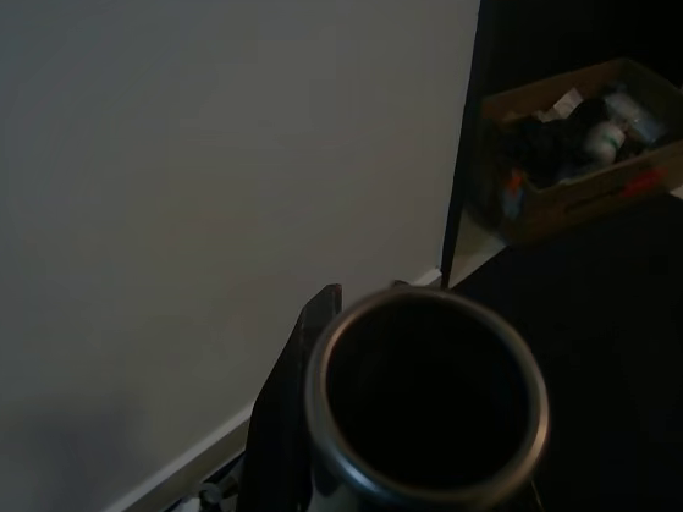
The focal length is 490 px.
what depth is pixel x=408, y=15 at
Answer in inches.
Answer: 15.7 in
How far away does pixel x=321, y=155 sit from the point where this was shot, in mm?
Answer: 440 mm
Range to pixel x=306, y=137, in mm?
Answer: 415 mm
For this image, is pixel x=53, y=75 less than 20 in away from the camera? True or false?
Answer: true
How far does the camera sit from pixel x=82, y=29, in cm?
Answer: 26.0 cm
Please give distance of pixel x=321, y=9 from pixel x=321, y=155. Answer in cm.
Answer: 12.7 cm
